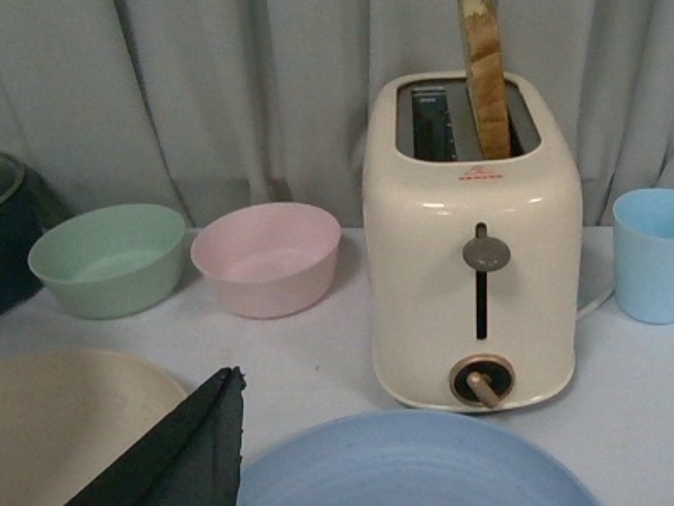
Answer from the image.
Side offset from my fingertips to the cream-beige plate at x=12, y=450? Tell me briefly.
Roughly 10.7 in to the left.
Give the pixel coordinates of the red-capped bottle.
I can't see the red-capped bottle here.
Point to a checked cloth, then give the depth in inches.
There isn't a checked cloth in this view.
